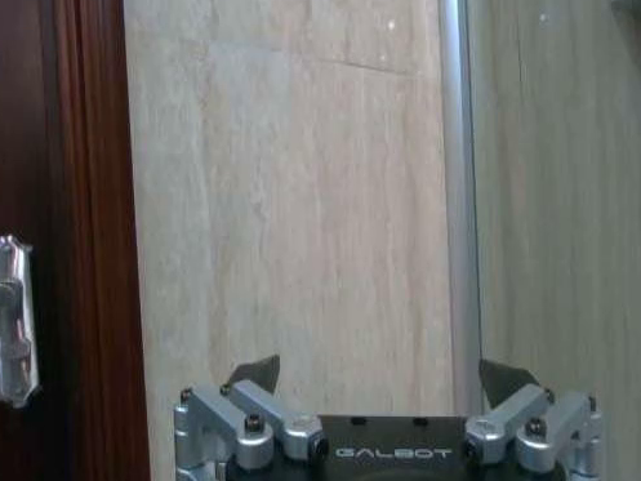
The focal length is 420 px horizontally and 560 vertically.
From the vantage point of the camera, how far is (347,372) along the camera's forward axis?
27.21 inches

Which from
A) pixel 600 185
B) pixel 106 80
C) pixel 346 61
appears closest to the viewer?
pixel 106 80

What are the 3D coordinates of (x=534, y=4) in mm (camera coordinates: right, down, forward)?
(334, -276, 624)

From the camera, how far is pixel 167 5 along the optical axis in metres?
0.585

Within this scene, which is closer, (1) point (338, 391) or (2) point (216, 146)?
(2) point (216, 146)

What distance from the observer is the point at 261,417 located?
162 millimetres

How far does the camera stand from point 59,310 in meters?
0.530

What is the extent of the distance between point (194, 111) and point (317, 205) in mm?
207

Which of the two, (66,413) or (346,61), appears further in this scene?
(346,61)

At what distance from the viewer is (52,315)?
54.9 centimetres

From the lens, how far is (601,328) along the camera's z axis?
60.1 centimetres

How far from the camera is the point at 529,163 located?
24.28 inches

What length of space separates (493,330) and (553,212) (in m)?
0.166

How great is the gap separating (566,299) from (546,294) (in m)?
0.031

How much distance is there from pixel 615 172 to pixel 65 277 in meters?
0.751

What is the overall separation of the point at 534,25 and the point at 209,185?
0.521 meters

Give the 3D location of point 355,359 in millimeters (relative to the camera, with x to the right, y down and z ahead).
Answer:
(59, 146, 697)

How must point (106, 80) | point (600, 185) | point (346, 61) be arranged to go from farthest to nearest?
1. point (346, 61)
2. point (600, 185)
3. point (106, 80)

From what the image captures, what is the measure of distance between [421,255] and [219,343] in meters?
0.367

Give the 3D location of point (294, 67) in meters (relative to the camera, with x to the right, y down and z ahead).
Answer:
(-0.038, -0.202, 0.661)

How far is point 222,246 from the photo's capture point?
0.610 m

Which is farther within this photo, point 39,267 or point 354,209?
point 354,209

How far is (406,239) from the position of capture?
2.445 feet
